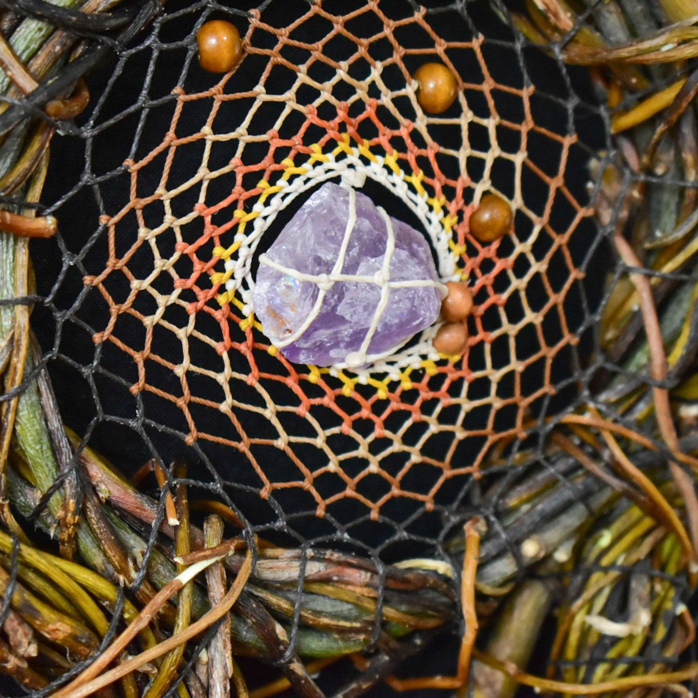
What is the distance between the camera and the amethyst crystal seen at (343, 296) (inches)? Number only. 8.7
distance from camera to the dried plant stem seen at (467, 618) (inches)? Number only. 9.4
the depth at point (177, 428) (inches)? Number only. 9.0
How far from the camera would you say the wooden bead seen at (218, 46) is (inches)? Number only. 8.4
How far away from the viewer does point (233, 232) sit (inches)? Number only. 8.9
